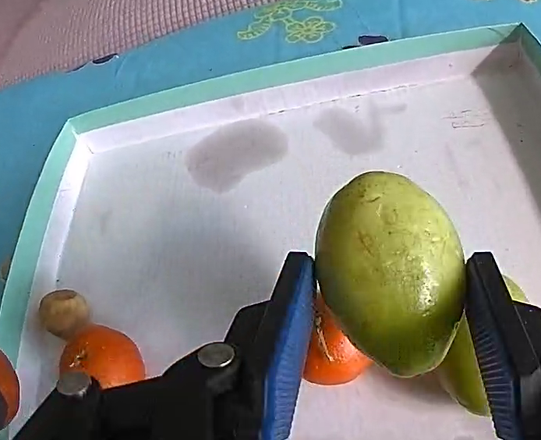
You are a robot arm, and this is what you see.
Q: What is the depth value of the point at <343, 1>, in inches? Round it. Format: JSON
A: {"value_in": 13}
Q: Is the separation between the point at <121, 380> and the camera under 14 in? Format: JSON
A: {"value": true}
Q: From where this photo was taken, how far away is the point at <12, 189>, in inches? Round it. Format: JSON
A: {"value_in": 13}
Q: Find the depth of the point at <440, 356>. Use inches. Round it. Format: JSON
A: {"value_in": 4}
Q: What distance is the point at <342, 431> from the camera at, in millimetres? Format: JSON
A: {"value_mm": 168}
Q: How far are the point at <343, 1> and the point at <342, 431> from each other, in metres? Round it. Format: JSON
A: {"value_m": 0.29}
